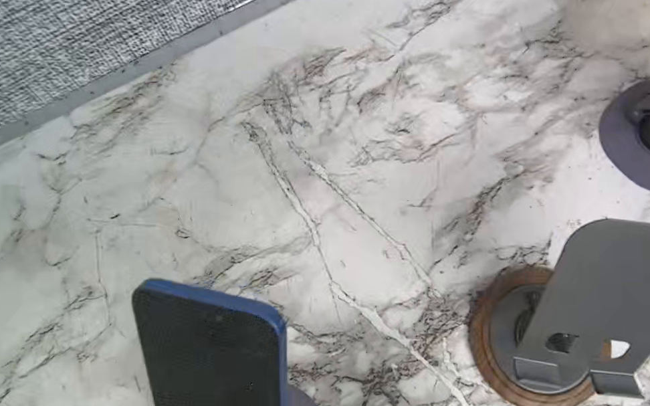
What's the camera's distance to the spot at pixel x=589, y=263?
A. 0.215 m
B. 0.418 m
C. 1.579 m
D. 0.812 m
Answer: A. 0.215 m
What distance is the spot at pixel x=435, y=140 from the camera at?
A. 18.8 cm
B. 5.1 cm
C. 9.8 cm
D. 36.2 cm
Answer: D. 36.2 cm
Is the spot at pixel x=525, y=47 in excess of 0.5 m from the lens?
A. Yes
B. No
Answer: B. No
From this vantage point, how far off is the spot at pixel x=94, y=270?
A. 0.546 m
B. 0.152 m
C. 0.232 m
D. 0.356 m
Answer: D. 0.356 m
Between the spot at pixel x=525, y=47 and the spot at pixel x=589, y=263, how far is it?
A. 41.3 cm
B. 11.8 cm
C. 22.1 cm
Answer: C. 22.1 cm
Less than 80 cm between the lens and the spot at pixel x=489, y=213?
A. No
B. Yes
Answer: B. Yes
